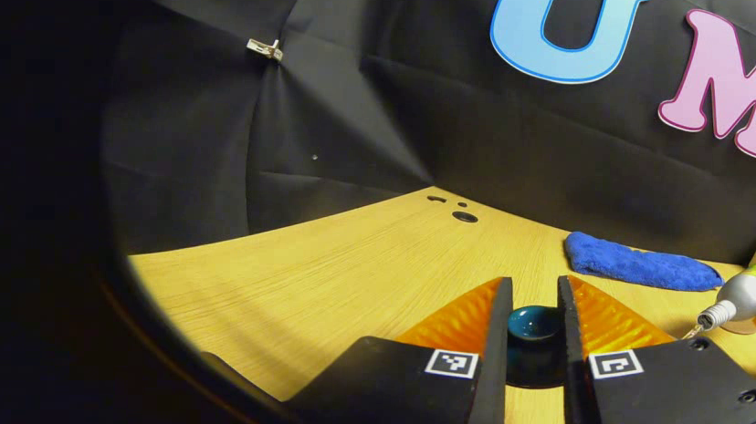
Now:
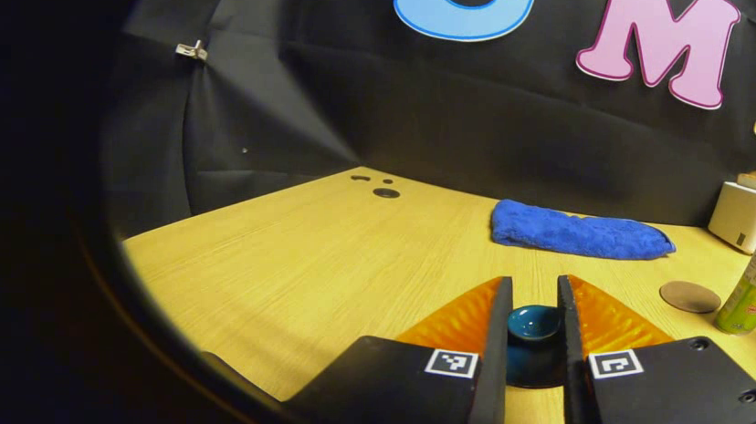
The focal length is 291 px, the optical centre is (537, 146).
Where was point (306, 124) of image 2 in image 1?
[382, 139]
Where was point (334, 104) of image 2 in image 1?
[416, 123]
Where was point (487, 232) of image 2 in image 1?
[564, 262]
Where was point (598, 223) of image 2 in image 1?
[658, 258]
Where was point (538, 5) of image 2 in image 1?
[627, 54]
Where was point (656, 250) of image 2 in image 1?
[709, 283]
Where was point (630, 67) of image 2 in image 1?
[704, 120]
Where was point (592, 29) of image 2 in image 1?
[674, 82]
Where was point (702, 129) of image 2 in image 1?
out of view
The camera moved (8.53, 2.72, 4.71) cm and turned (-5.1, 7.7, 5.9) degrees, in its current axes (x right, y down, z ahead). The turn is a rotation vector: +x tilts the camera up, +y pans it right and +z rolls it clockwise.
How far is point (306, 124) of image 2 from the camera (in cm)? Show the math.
In image 1: (382, 139)
Lens distortion: too large to triangulate
Depth by eye ≈ 52.0 cm
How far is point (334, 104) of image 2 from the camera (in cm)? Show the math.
In image 1: (416, 123)
Lens distortion: too large to triangulate
Depth by eye ≈ 53.3 cm
